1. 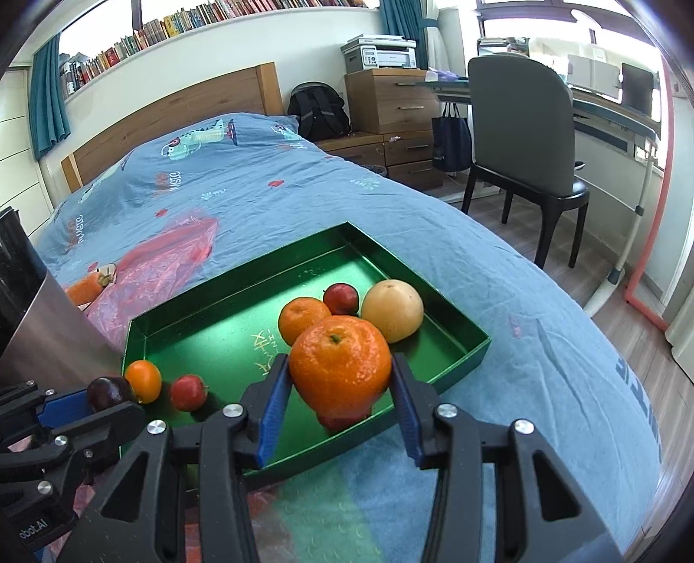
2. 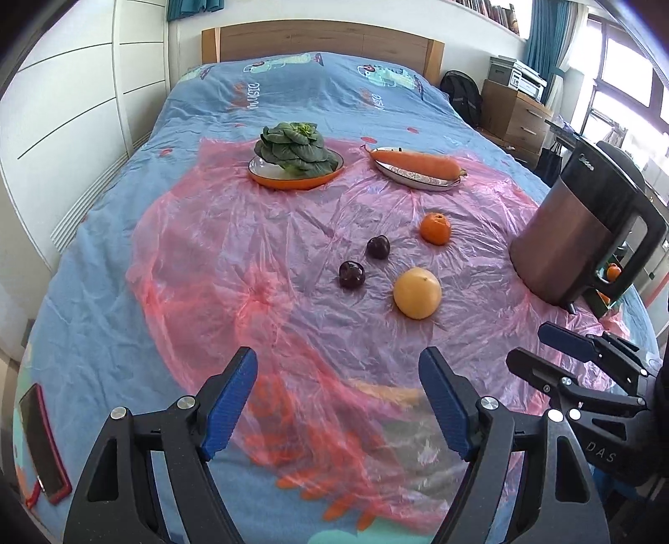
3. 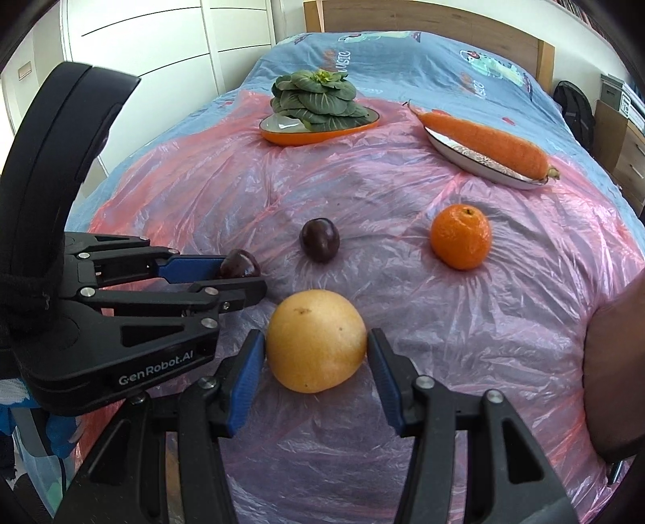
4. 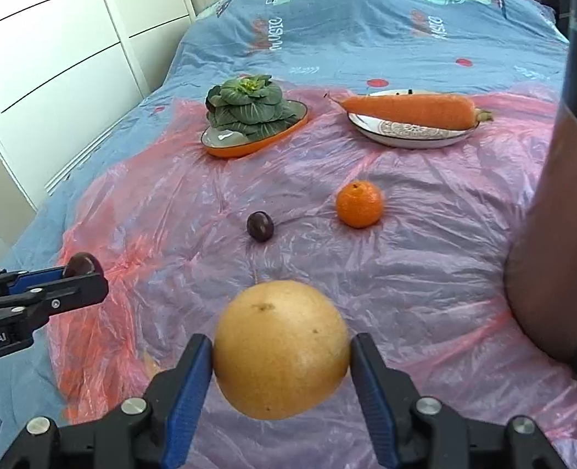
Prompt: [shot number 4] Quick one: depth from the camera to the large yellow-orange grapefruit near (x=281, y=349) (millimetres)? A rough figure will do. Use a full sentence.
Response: Relative to the camera, the large yellow-orange grapefruit near (x=281, y=349) sits at a depth of 100 mm.

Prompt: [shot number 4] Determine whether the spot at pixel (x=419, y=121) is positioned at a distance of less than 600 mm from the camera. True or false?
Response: True

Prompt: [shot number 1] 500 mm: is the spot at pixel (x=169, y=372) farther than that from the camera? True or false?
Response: False

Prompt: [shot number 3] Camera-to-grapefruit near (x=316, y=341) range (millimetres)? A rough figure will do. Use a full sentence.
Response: Relative to the camera, the grapefruit near (x=316, y=341) sits at a depth of 102 mm.

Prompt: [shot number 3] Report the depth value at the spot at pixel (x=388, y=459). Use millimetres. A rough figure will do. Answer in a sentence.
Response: The distance from the camera to the spot at pixel (x=388, y=459) comes out to 85 mm.

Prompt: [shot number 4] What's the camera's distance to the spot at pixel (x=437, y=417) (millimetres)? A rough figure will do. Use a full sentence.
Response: From the lens, the spot at pixel (x=437, y=417) is about 68 mm away.

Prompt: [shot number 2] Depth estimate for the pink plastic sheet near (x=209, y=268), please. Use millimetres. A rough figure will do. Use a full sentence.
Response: The pink plastic sheet near (x=209, y=268) has a depth from the camera of 252 mm.

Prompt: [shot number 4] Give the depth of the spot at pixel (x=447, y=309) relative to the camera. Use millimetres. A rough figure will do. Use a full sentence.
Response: The picture puts the spot at pixel (x=447, y=309) at a depth of 226 mm.

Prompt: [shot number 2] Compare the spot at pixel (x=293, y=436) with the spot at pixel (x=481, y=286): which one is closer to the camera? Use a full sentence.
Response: Comparing the spot at pixel (x=293, y=436) and the spot at pixel (x=481, y=286), the smaller distance from the camera belongs to the spot at pixel (x=293, y=436).

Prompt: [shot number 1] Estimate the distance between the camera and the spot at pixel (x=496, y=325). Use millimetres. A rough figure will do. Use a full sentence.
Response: The distance from the camera to the spot at pixel (x=496, y=325) is 196 mm.

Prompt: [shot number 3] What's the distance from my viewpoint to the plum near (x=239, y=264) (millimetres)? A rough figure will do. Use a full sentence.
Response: The camera is separated from the plum near (x=239, y=264) by 147 mm.

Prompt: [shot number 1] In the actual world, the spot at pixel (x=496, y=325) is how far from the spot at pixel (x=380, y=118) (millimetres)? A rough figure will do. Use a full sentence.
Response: The spot at pixel (x=496, y=325) and the spot at pixel (x=380, y=118) sit about 1478 mm from each other.

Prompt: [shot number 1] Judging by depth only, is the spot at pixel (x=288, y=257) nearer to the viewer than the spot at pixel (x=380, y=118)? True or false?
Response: True

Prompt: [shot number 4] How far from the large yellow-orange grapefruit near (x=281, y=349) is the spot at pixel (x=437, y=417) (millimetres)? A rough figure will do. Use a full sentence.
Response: Taking depth into account, the spot at pixel (x=437, y=417) and the large yellow-orange grapefruit near (x=281, y=349) are 51 mm apart.

